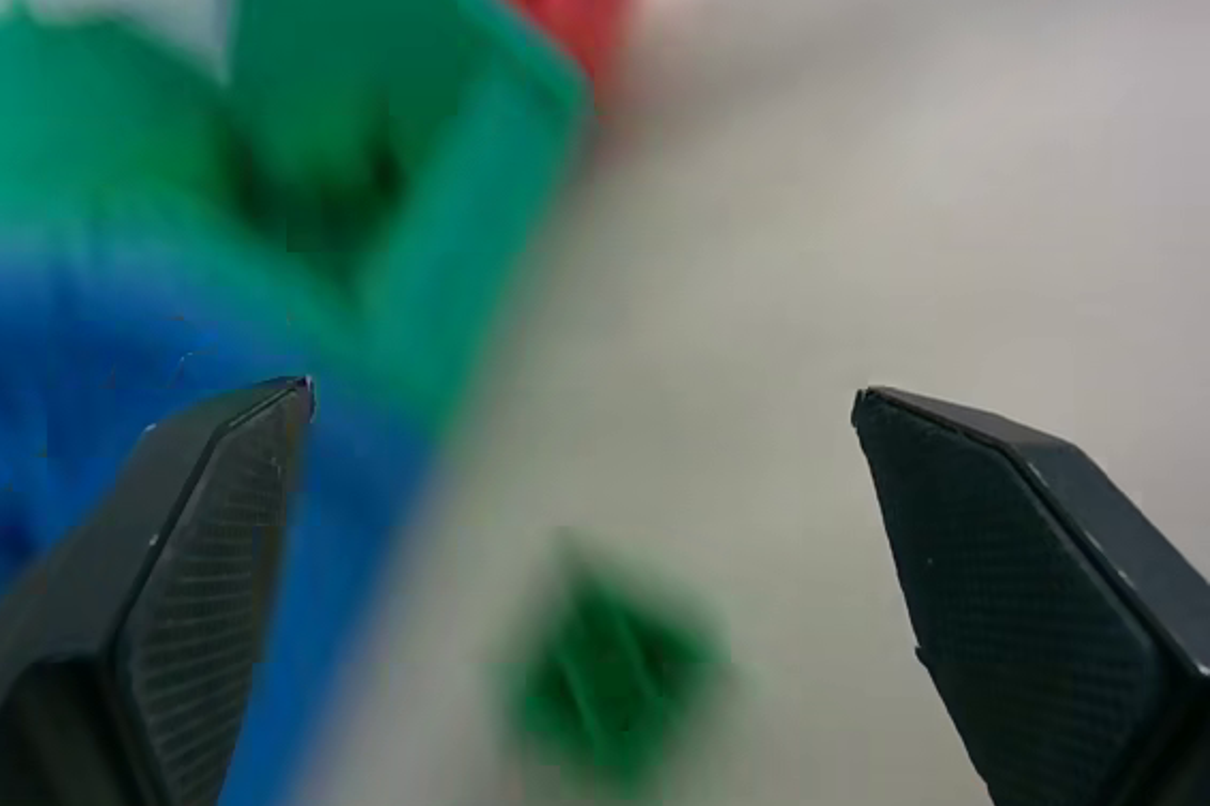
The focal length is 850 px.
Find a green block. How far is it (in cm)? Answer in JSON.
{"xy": [618, 674], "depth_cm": 13.9}
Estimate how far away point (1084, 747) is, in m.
0.06
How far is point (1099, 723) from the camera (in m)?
0.06
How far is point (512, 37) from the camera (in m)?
0.23
